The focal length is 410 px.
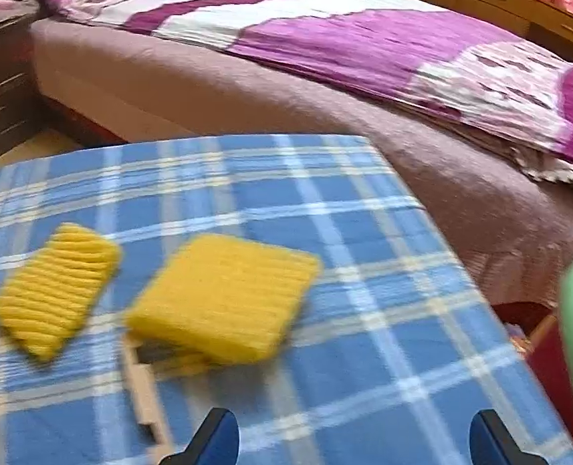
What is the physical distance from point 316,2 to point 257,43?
0.653 metres

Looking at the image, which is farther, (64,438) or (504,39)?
(504,39)

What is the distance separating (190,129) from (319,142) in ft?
2.056

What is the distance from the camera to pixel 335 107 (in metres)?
0.730

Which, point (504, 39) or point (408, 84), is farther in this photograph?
point (504, 39)

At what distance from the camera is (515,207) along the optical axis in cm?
58.5

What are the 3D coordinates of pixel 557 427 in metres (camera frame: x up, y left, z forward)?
(-0.109, -0.155, 0.179)

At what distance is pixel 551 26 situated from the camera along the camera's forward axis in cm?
213.0

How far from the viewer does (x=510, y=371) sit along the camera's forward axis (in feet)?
0.686

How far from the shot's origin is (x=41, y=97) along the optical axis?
1392mm

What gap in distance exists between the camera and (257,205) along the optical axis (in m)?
0.301

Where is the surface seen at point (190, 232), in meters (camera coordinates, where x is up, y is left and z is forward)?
(0.001, 0.064, 0.272)

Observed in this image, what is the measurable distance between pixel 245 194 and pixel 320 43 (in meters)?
0.638

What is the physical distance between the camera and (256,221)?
0.287m

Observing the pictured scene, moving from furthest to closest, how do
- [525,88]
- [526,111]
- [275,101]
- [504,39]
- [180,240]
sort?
[504,39]
[525,88]
[275,101]
[526,111]
[180,240]

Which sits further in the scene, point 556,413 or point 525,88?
point 525,88

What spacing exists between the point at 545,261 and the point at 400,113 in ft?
1.193

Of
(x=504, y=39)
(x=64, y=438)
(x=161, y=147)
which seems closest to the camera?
(x=64, y=438)

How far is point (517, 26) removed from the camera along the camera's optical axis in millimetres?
2279

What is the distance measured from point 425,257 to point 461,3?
2.959 m

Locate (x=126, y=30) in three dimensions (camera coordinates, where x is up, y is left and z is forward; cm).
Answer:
(61.4, 49.4, 105.7)

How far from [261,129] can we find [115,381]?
687mm

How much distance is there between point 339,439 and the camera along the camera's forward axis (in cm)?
17.3
